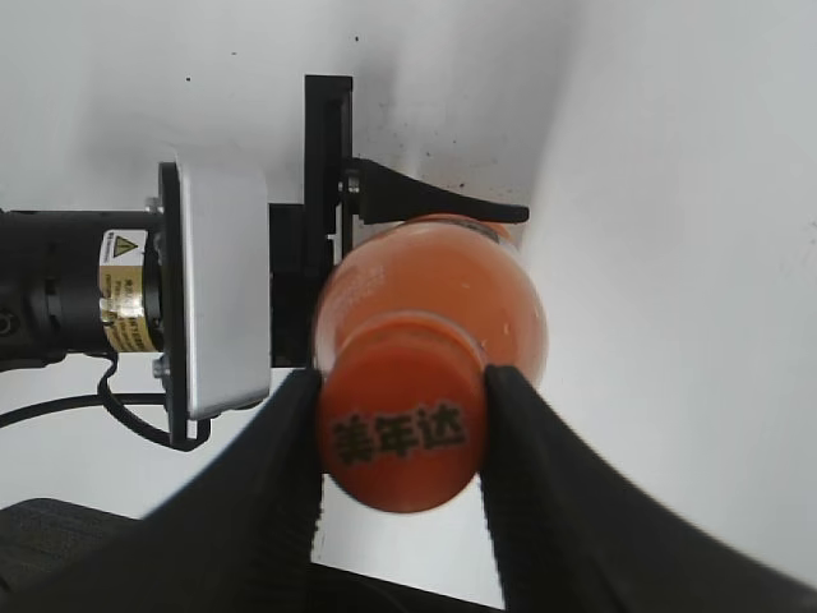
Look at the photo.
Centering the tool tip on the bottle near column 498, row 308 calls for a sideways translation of 2.1 cm to the right.
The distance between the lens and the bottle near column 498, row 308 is 13.7 cm.
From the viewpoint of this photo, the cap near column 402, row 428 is 9.7 cm away.
